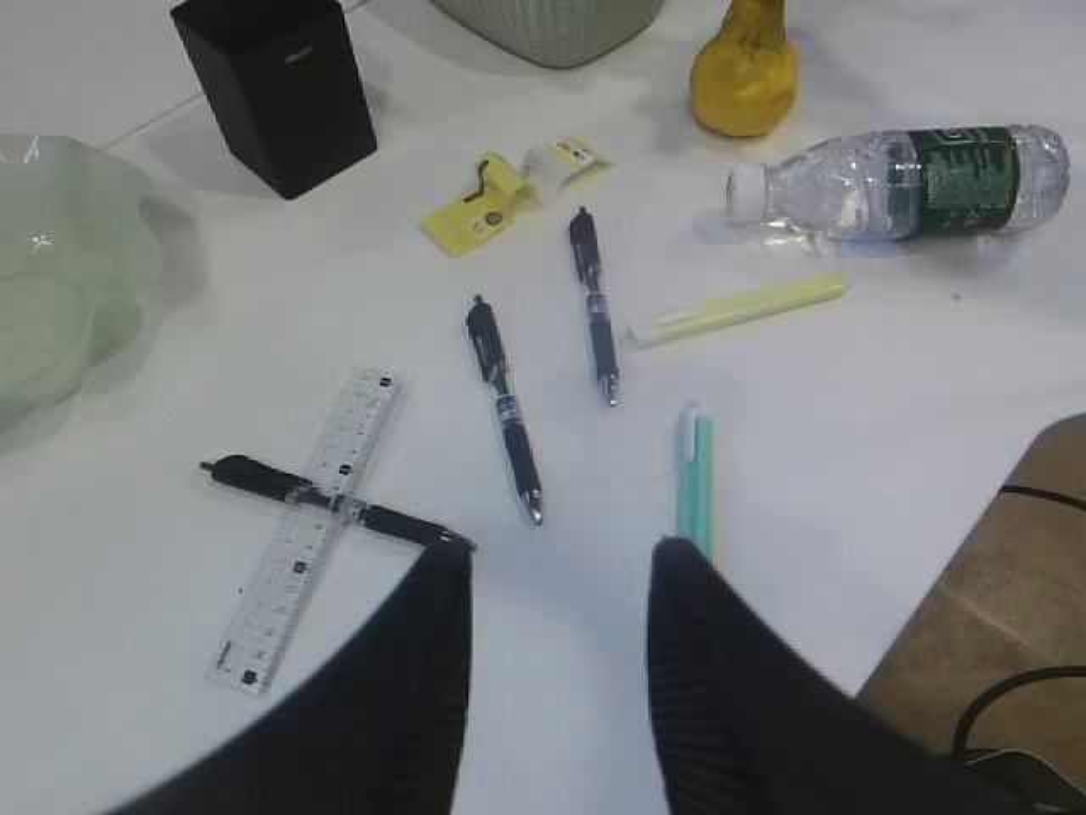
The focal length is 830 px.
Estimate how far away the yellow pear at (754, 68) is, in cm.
50.6
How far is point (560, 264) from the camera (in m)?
0.496
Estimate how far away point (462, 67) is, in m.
0.616
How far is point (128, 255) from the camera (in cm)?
48.0
